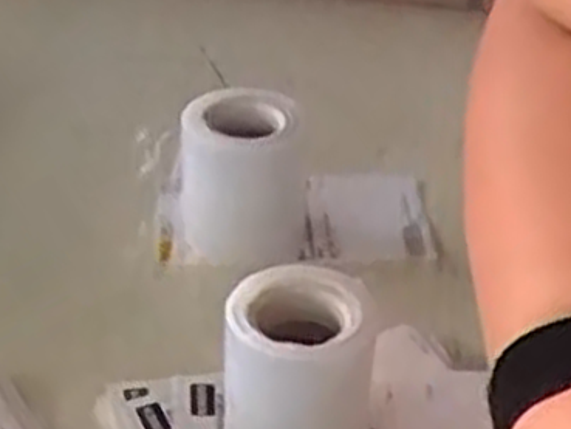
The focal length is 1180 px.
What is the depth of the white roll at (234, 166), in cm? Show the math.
Edges: (240, 87), (240, 265)
True span ≈ 8.2 cm
Span in the image = 265 - 87 = 178 px
Depth = focal length * true span / span in the image = 1180 * 8.2 / 178 = 54.4 cm
